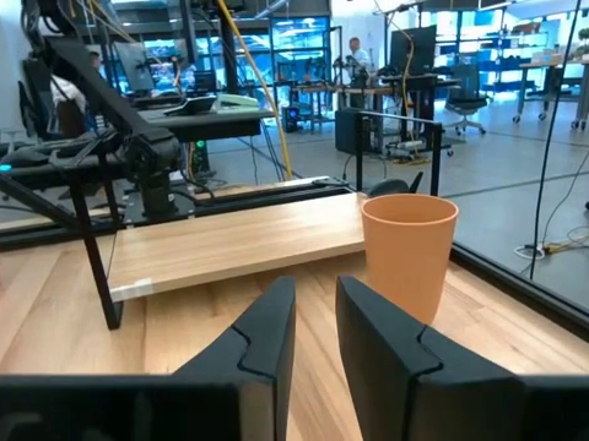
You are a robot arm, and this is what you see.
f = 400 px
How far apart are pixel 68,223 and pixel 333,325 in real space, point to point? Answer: 514 mm
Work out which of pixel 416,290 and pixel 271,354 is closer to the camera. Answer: Pixel 271,354
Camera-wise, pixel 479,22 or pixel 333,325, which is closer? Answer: Pixel 333,325
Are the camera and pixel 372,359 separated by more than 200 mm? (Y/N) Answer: N
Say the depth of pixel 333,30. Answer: 4606 mm
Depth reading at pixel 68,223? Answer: 669 mm
